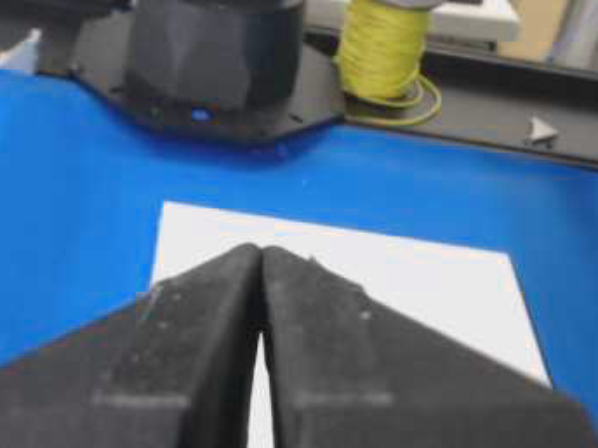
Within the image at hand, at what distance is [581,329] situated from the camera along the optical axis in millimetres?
647

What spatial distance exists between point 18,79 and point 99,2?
0.166 meters

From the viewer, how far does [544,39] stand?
2.270 metres

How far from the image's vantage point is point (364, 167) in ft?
2.529

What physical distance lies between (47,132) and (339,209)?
0.199m

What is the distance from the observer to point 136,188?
696mm

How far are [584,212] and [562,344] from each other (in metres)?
0.159

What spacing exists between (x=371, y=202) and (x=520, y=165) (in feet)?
0.457

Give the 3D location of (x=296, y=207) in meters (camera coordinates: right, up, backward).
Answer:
(-0.002, 0.010, -0.709)

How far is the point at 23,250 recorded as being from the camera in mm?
619

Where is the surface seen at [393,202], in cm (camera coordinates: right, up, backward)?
(6.2, 1.4, -73.7)

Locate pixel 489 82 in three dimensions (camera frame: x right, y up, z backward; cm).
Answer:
(16.0, 11.9, -95.3)

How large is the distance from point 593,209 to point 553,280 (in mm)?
106

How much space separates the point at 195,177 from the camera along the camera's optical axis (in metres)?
0.719

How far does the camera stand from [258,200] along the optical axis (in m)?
0.707

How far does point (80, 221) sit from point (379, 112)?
290 mm

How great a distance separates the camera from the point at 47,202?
66.7 centimetres

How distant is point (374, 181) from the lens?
757mm
